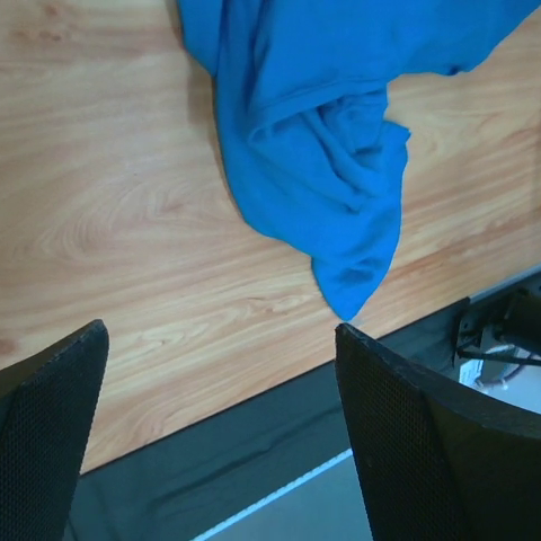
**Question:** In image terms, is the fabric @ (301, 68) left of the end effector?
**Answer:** no

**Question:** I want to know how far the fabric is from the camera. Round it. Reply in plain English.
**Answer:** The fabric lies at roughly 22 centimeters from the camera.

